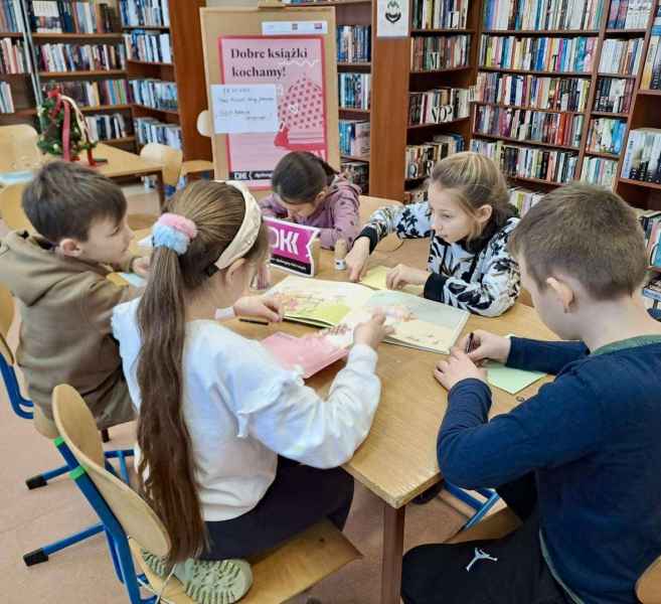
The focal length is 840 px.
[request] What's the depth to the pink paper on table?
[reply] 1.79m
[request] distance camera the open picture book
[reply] 2.00m
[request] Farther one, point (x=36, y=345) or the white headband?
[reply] point (x=36, y=345)
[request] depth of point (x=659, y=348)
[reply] 1.42m
